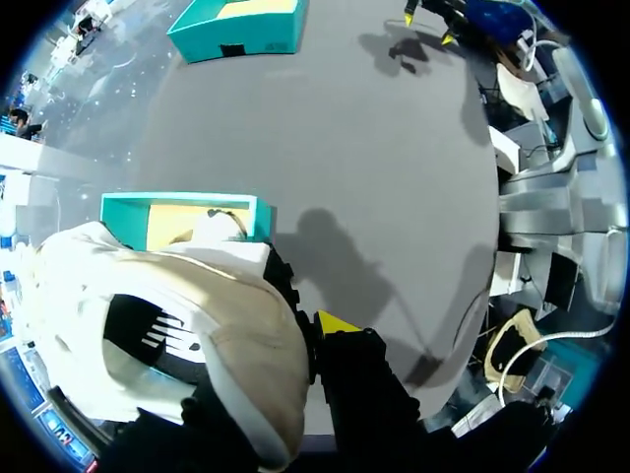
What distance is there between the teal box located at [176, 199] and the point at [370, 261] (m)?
0.354
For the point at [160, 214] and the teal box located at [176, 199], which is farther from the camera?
point at [160, 214]
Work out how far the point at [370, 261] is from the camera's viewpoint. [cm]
39.4
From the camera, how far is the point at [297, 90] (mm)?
371
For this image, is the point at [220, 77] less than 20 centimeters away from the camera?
nope
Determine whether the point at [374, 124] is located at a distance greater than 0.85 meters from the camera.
nope
